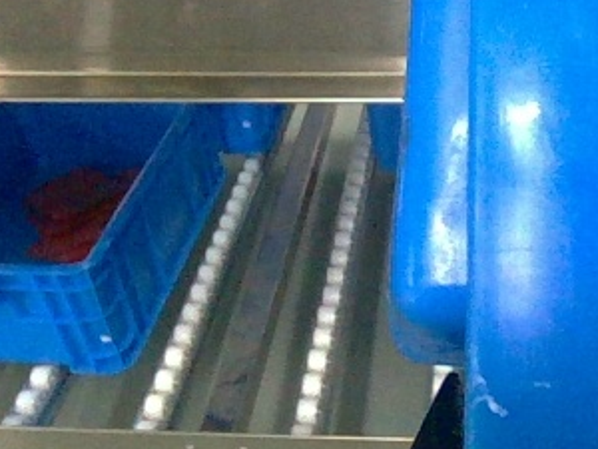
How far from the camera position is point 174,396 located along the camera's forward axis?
96.2cm

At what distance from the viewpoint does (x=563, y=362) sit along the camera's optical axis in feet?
0.21

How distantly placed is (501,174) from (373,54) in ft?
1.31

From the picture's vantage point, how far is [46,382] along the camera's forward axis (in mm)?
995

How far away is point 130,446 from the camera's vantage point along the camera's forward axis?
0.92 m

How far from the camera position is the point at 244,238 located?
3.625ft

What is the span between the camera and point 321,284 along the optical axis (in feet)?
3.41

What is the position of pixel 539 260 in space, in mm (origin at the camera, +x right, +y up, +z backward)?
(20, -3, -66)

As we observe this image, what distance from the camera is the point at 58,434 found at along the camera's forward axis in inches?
36.74

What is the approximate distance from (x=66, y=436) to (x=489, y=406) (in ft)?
3.06

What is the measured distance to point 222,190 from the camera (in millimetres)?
1157

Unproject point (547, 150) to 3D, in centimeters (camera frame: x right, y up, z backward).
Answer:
(2.1, 0.6, -6.8)

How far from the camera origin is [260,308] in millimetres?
968

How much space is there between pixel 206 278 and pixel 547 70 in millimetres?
996

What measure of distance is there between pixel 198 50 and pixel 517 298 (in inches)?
17.07

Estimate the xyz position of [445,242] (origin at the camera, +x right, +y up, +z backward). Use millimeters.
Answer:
(13, -2, -73)
